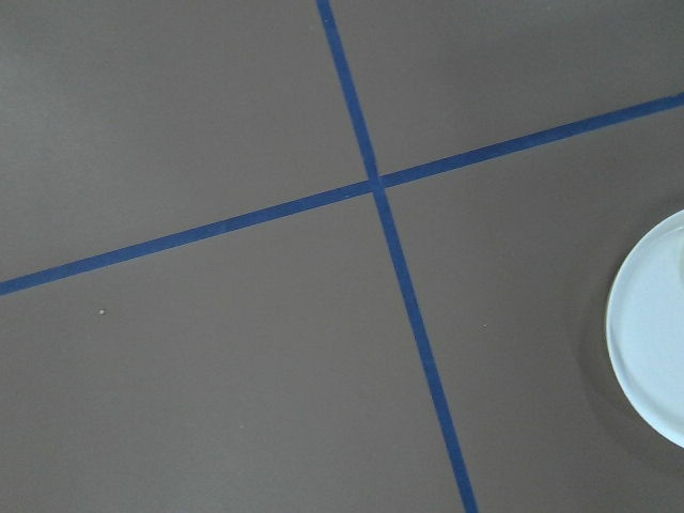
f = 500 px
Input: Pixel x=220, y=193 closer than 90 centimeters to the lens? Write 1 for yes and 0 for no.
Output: 1
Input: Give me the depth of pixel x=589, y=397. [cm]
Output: 37.0 centimeters
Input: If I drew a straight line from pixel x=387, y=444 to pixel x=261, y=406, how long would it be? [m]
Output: 0.102 meters
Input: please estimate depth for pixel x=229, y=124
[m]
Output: 0.390 meters
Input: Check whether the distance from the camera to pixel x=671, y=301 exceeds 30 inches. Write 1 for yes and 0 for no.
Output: 0
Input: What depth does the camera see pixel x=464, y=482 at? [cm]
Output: 37.6 centimeters
